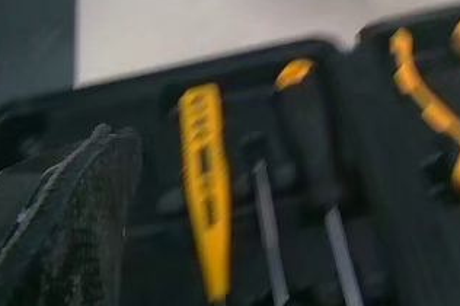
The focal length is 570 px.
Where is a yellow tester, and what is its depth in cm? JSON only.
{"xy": [205, 174], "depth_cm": 25.5}
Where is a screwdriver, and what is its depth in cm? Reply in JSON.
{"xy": [306, 126], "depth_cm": 25.9}
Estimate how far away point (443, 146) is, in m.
0.247
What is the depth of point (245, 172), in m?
0.258
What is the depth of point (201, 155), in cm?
26.1
